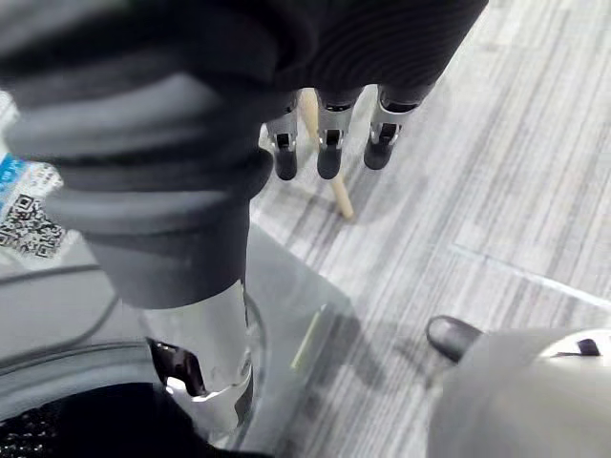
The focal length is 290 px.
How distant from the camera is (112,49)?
38mm

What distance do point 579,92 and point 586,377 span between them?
68.0 cm

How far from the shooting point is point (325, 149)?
6.11 inches

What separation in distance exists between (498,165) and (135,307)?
0.68 m

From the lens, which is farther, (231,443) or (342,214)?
(342,214)

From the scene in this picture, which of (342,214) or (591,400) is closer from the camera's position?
(591,400)

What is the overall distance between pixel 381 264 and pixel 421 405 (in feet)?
0.82

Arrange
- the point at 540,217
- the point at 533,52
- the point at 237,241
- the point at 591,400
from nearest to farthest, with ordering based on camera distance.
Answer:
1. the point at 237,241
2. the point at 591,400
3. the point at 540,217
4. the point at 533,52

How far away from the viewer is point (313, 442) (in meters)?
0.52

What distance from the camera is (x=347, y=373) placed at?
53.6cm

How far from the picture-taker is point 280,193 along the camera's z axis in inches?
28.10

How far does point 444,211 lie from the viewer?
0.57 m

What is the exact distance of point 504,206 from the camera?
0.54m

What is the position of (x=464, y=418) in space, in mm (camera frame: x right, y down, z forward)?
(116, 125, 201)

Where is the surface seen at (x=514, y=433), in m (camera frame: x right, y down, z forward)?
(0.119, 0.107, 0.157)

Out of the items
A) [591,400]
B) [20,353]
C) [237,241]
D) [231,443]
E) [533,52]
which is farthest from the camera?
[533,52]

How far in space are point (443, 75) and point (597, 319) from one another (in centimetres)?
56.9

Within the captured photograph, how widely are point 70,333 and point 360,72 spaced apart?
0.539ft

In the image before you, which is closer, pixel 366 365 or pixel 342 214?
pixel 366 365

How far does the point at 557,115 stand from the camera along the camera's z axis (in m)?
0.56

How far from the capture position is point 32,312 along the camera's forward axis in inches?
4.62

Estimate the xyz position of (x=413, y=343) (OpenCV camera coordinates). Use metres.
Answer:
(0.208, 0.187, 0.517)

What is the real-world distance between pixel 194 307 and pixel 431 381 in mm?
545
